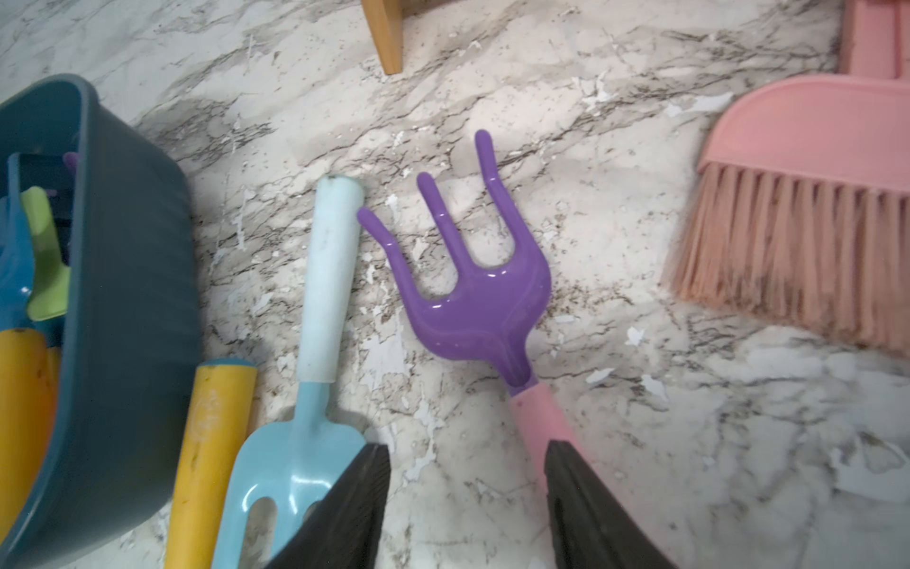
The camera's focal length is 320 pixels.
Query: How far up or down in the gripper frame must the TCP shift to be aligned with the purple rake seen at <480, 291>? In m, please.
Result: up 0.016
Query: What's the vertical misalignment between the gripper heading and the light blue fork seen at <325, 296>, seen in the wrist cam? In m, please.
Result: up 0.012
Query: How far must the jaws travel forward to reach the level of the purple rake seen at <480, 291>? In m, please.
Result: 0.073
Query: In this picture, how far from the camera is the light blue fork seen at <325, 296>? In m, please.
Result: 0.158
Query: Where's the light blue fork seen at <325, 296> relative to the claw, left or right?
Result: left
Query: What's the lateral misalignment of the purple rake seen at <480, 291> relative to the jaws? In m, please.
Result: right 0.010
